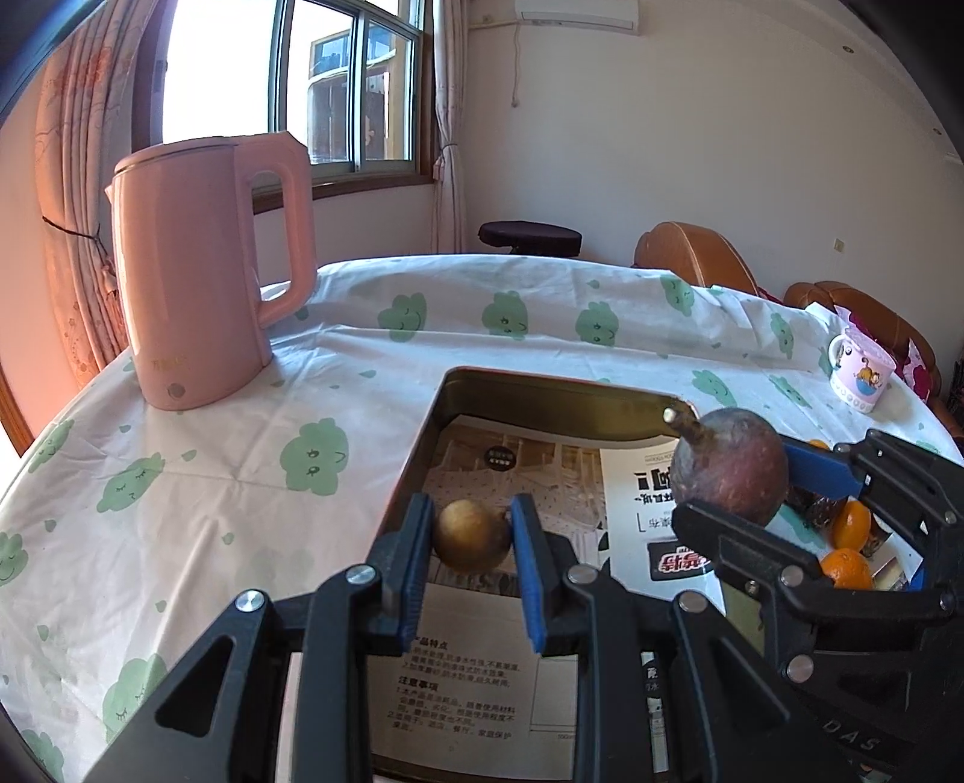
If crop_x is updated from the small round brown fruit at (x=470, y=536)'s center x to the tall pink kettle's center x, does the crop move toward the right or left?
left
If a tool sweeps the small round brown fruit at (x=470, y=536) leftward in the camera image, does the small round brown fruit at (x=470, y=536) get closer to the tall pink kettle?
yes
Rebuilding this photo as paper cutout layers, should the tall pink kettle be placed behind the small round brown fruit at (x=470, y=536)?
yes
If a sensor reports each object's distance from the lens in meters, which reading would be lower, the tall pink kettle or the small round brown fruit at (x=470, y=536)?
the small round brown fruit
